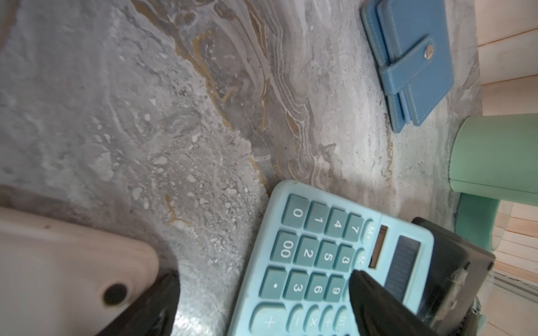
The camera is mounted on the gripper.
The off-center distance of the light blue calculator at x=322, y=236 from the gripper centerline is 3.9 centimetres to the right.
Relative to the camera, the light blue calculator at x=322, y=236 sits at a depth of 12.5 centimetres.
